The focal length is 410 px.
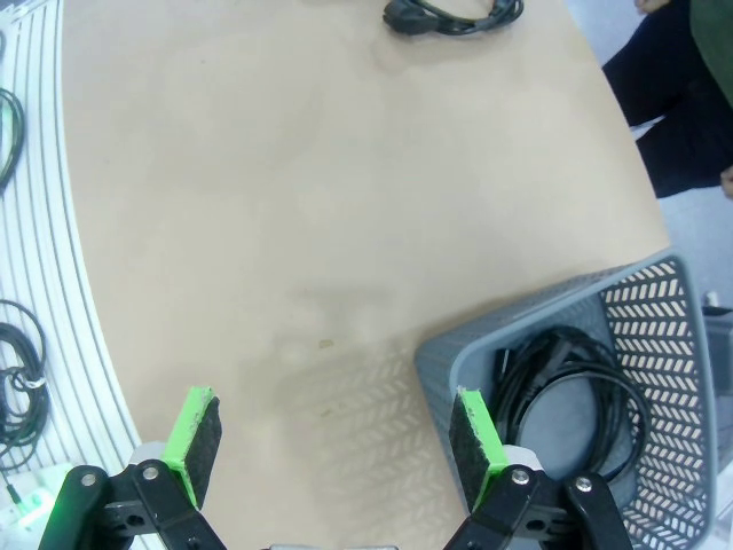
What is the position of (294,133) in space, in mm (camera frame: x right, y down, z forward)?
(-64, -134, 351)

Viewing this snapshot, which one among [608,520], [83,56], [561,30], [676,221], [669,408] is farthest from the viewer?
[676,221]

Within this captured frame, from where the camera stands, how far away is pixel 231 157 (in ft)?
1.12

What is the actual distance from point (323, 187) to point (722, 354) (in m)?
1.40

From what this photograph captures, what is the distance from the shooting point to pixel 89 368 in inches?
17.74

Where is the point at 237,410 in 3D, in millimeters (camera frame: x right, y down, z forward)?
(-109, 107, 331)

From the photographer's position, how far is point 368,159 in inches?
14.07

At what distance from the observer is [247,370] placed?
335 mm

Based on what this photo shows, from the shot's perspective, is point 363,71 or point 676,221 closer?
point 363,71

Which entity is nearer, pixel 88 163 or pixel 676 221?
pixel 88 163

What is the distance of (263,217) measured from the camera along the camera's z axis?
34.3cm

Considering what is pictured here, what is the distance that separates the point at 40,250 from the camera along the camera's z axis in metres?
0.45

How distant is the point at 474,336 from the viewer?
26.1cm

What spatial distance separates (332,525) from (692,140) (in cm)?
83.1

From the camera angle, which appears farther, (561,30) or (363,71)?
(561,30)

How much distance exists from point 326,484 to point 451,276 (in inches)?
8.41

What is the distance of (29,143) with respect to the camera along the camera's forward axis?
1.483ft

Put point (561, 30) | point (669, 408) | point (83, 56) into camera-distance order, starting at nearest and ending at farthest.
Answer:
point (669, 408) → point (83, 56) → point (561, 30)

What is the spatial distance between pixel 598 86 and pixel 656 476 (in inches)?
17.46

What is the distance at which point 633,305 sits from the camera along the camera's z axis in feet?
1.08

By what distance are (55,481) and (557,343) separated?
649mm

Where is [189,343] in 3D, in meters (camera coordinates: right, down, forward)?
(-0.150, 0.049, 0.330)

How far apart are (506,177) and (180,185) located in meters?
0.30
